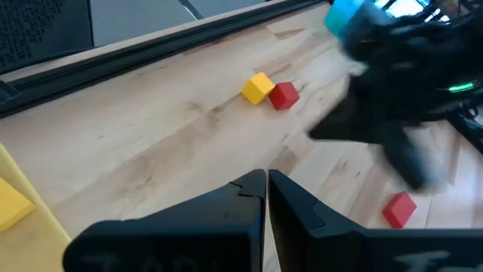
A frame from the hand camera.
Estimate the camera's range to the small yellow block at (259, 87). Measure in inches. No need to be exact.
14 inches or so.
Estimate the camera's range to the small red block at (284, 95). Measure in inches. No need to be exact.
14 inches or so.
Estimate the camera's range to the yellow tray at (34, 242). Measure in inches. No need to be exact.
7 inches or so.
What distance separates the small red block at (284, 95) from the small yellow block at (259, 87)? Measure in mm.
My estimate is 41 millimeters.
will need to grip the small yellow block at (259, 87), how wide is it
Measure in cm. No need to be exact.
My estimate is 4 centimeters.
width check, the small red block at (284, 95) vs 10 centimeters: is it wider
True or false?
False.
